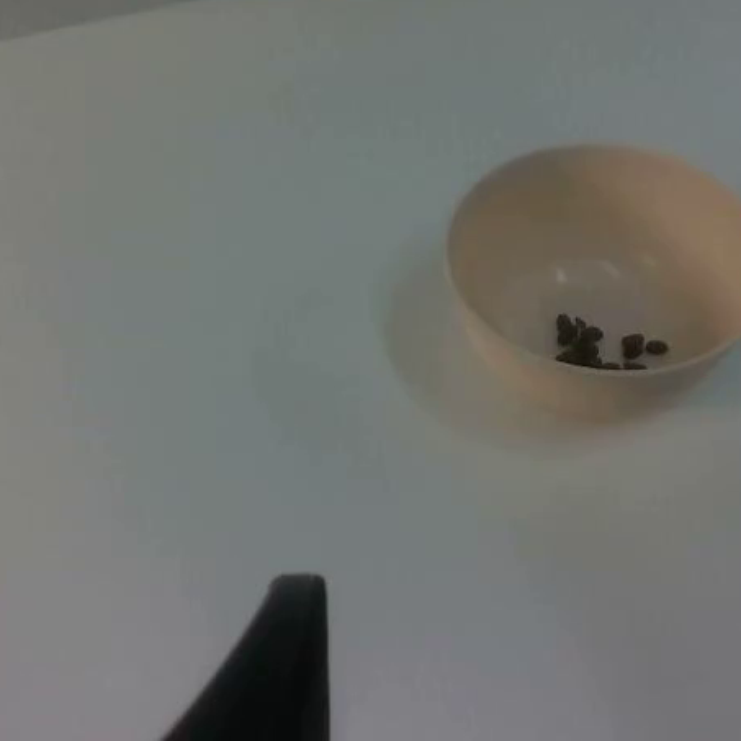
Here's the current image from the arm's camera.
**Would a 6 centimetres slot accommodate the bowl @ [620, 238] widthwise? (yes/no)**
no

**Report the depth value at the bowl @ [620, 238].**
52 centimetres

